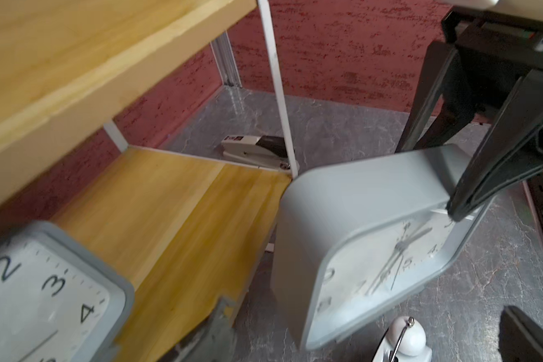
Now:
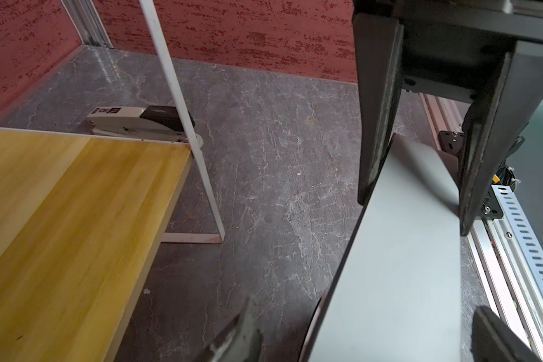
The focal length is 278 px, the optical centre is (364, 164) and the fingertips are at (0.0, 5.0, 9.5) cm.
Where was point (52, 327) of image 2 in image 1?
[191, 306]
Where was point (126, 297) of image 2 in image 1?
[238, 293]
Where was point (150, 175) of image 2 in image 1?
[261, 196]
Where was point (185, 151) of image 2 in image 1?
[287, 178]
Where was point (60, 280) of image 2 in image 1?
[198, 271]
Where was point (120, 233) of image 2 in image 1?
[237, 241]
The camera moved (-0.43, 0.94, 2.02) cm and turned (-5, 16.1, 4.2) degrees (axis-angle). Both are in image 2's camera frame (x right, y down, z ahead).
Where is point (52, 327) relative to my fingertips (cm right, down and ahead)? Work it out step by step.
In image 1: (191, 306)
Lens distortion: small
Corrected for the turn = (191, 306) rotated by (5, -16.1, -4.2) degrees = (83, 325)
Disparity in x = 83 - 52 = 31 px
Pixels from centre = 83 - 364 = -281 px
Depth = (focal length * move right - pixels from centre * move ahead) / disparity = (278 * (-0.43) - (-281) * 2.02) / 31 = (-119.54 - (-567.62)) / 31 = 448.08 / 31 = 14.5 cm
Right of the camera ~ -16.4 cm
Down from the camera ~ 8.0 cm
Offset = (right, down, depth) - fingertips = (-16.4, 8.0, 14.5) - (0.0, 5.0, 9.5) = (-16.4, 3.0, 5.0) cm
If I closed now, would that point be between the fingertips? no
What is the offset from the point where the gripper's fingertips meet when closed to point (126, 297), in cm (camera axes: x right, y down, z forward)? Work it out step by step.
In image 1: (238, 293)
Lens distortion: small, but non-square pixels can throw off triangulation
Estimated depth ~ 17.1 cm
Right of the camera ~ -14.7 cm
Down from the camera ~ 7.7 cm
Offset = (right, down, depth) - fingertips = (-14.7, 7.7, 17.1) - (0.0, 5.0, 9.5) = (-14.7, 2.7, 7.6) cm
If I closed now, would that point be between the fingertips? no
